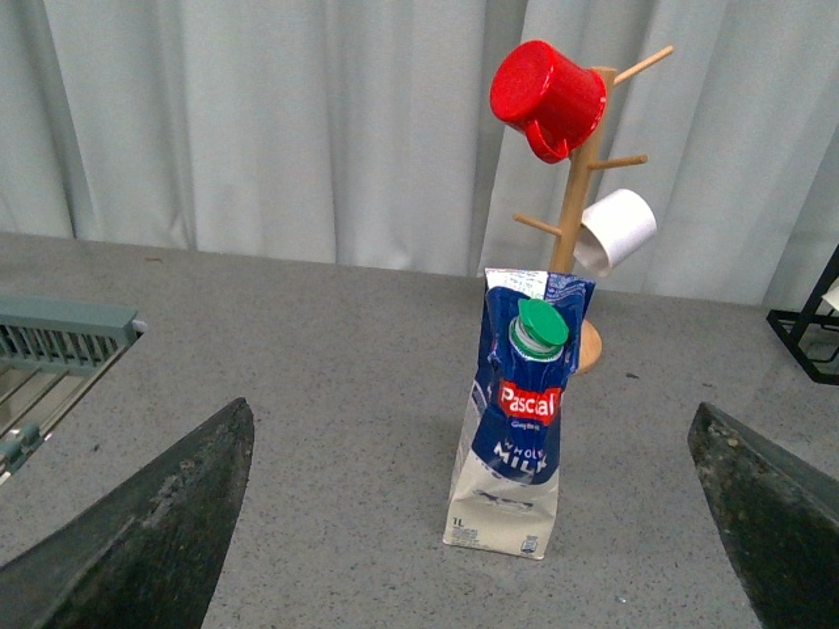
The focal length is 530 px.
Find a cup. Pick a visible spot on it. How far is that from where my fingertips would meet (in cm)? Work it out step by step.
Where the fingertips would meet: pixel (472, 417), depth ≈ 10.2 cm
Cup: pixel (619, 223), depth ≈ 51.6 cm
Ahead = object depth - fingertip depth = 51.6 - 10.2 = 41.4 cm
Right of the fingertips ≈ 18.8 cm
Down from the fingertips ≈ -11.7 cm
Total distance = √(ahead² + right² + down²) = √(41.4² + 18.8² + (-11.7)²) = 46.9 cm
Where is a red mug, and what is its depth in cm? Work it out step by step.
Pixel: (552, 98)
Edges: (507, 57), (588, 135)
Apparent size = √((588 - 507)² + (135 - 57)²) = 112 px
Physical size ≈ 9.1 cm
Depth = focal length × physical size / apparent size = 530 × 9.1 / 112 = 43.1 cm
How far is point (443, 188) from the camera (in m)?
0.66
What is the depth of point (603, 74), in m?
0.43
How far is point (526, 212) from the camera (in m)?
0.65
